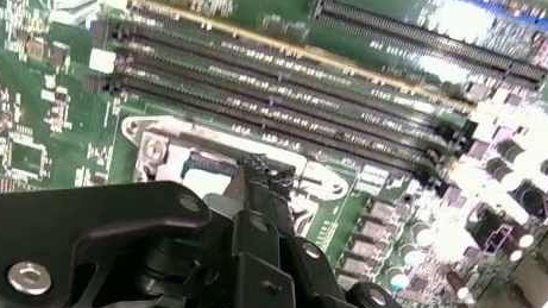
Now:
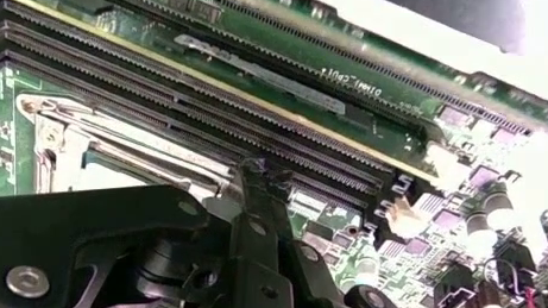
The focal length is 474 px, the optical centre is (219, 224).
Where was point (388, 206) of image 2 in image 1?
[446, 161]
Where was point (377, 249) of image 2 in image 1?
[442, 196]
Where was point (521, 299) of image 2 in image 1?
out of view
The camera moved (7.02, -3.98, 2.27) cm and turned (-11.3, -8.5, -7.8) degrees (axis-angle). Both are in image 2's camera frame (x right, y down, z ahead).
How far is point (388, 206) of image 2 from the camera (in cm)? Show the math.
In image 1: (446, 161)
Lens distortion: small
Corrected for the turn = (446, 161) rotated by (11.3, 8.5, 7.8) degrees = (567, 93)
Shift in x = 567 − 388 = 179 px
Pixels from centre = 567 − 219 = 348 px
Depth = (focal length × move right − pixels from centre × move ahead) ÷ shift = (474 × 7.02 − 348 × 2.27) ÷ 179 = (3327.48 − 789.96) ÷ 179 = 2537.52 ÷ 179 = 14.2 cm
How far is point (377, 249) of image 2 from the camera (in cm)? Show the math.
In image 1: (442, 196)
Lens distortion: small
Corrected for the turn = (442, 196) rotated by (11.3, 8.5, 7.8) degrees = (551, 133)
Shift in x = 551 − 377 = 174 px
Pixels from centre = 551 − 219 = 332 px
Depth = (focal length × move right − pixels from centre × move ahead) ÷ shift = (474 × 7.02 − 332 × 2.27) ÷ 174 = (3327.48 − 753.64) ÷ 174 = 2573.84 ÷ 174 = 14.8 cm
